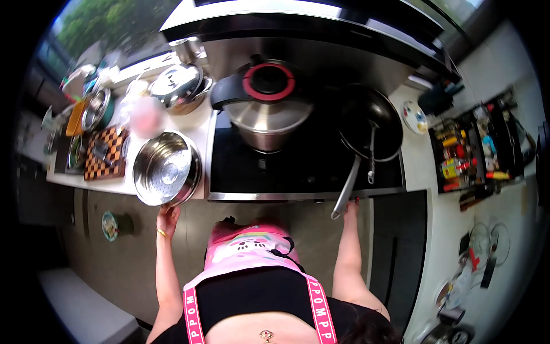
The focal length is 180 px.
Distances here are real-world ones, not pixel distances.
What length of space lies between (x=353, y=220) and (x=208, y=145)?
0.594m

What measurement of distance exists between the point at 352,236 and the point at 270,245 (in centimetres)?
24.9

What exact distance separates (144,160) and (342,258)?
70.0cm

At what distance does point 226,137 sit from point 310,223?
0.838 meters

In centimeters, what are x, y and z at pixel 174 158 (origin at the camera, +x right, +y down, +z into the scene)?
(-37.0, -2.8, 52.4)

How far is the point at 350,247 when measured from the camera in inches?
17.54

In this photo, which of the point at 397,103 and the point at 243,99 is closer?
the point at 243,99

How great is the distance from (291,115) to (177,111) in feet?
1.568

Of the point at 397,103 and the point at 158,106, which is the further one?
the point at 397,103

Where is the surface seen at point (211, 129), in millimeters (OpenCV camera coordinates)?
(-284, -147, 651)

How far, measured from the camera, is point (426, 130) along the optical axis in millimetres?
709

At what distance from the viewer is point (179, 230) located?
1.164 meters

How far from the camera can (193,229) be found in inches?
46.09

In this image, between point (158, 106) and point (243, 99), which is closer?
point (243, 99)

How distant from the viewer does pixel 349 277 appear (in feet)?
0.982

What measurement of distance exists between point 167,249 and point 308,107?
21.98 inches

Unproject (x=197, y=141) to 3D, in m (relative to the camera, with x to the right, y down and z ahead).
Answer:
(-0.340, -0.099, 0.647)

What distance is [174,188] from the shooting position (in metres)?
0.489

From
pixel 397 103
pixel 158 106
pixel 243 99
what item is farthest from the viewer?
pixel 397 103

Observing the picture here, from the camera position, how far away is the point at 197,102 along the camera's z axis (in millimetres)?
621

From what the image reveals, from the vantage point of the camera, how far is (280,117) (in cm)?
46.7

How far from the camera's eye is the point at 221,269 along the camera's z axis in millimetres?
240

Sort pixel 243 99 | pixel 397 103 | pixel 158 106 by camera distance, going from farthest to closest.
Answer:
pixel 397 103 → pixel 158 106 → pixel 243 99
